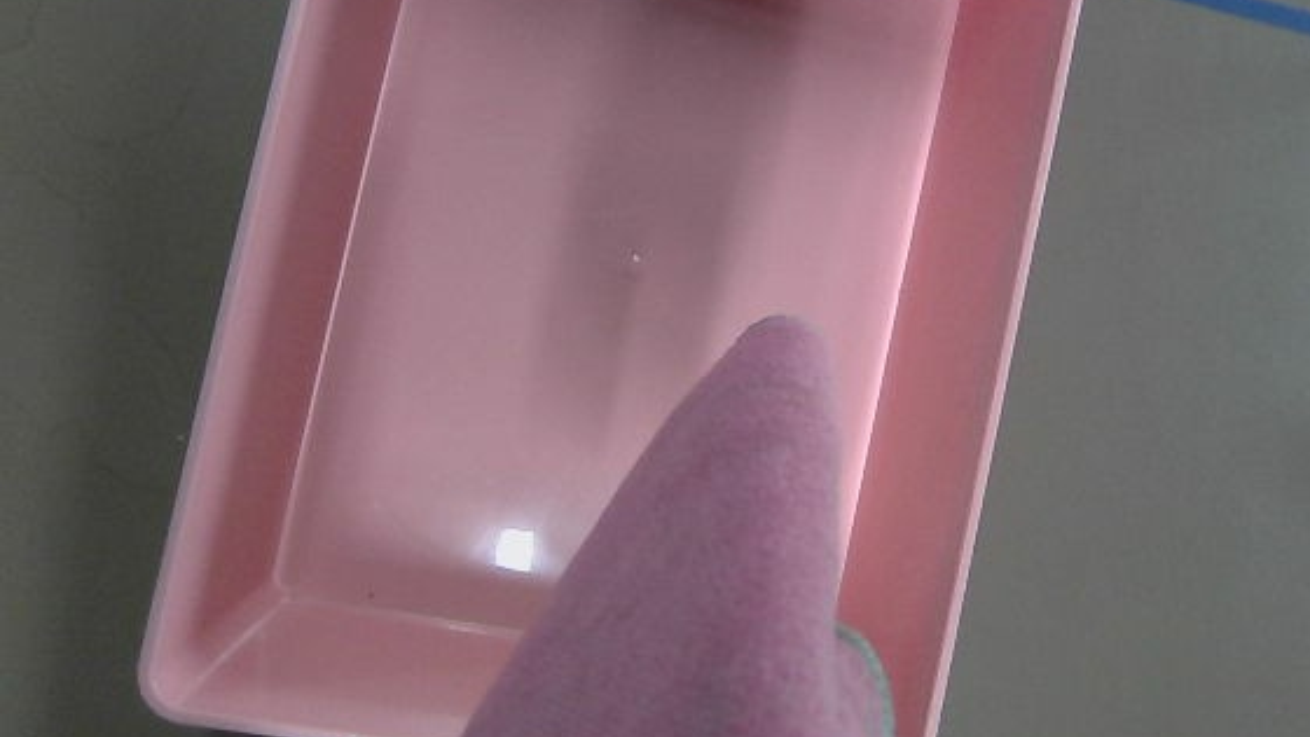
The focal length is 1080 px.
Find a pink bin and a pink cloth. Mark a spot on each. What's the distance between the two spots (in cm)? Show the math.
Pink bin: pixel (679, 45), depth: about 44.3 cm
Pink cloth: pixel (684, 712), depth: about 15.4 cm
Gap across the image: about 16.4 cm
Depth gap = 44.3 - 15.4 = 28.9 cm
Total distance = sqrt(gap across the image^2 + depth gap^2) = sqrt(16.4^2 + 28.9^2) = 33.2 cm
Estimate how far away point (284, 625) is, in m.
0.392
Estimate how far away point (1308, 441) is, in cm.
49.0
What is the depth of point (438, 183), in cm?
42.7
